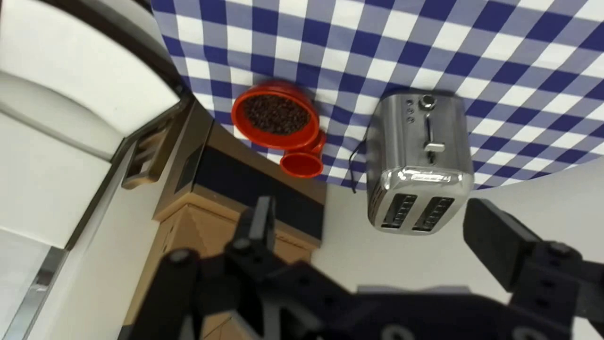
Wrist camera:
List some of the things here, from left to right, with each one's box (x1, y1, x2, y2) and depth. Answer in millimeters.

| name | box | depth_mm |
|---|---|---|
| white chair | [0, 0, 190, 249] | 1034 |
| cardboard box | [124, 204, 311, 340] | 1085 |
| blue checkered tablecloth | [152, 0, 604, 188] | 561 |
| cardboard box | [154, 104, 327, 250] | 1104 |
| red bowl | [231, 81, 319, 150] | 692 |
| red cup | [280, 131, 326, 178] | 751 |
| silver toaster | [366, 92, 474, 235] | 534 |

